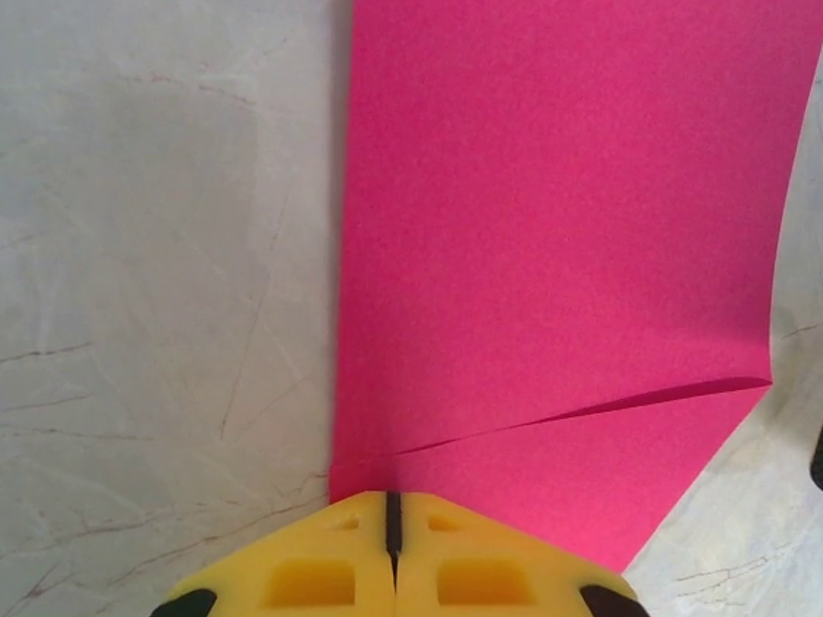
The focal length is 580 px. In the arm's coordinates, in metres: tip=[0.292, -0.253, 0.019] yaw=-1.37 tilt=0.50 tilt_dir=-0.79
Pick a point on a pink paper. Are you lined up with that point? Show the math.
Pink paper: pixel (577, 122)
Going straight down, the gripper lands at: (388, 517)
Gap right in the image ≈ 0.031 m
Gap up in the image ≈ 0.064 m
Image right, in the arm's axes = (cos(yaw), sin(yaw)) = (cos(-1.37), sin(-1.37)) = (0.199, -0.980)
Image up, in the arm's axes = (-sin(yaw), cos(yaw)) = (0.980, 0.199)
Move = gap right × image right + gap up × image up = 0.031 × (0.199, -0.980) + 0.064 × (0.980, 0.199) = (0.069, -0.018) m
Goal = tip + move = (0.292, -0.253) + (0.069, -0.018) = (0.361, -0.271) m
Distance to move = √(0.069² + (-0.018)²) = 0.071 m
Lined up (within 0.02 m)? 0.071 ≥ 0.02, so no
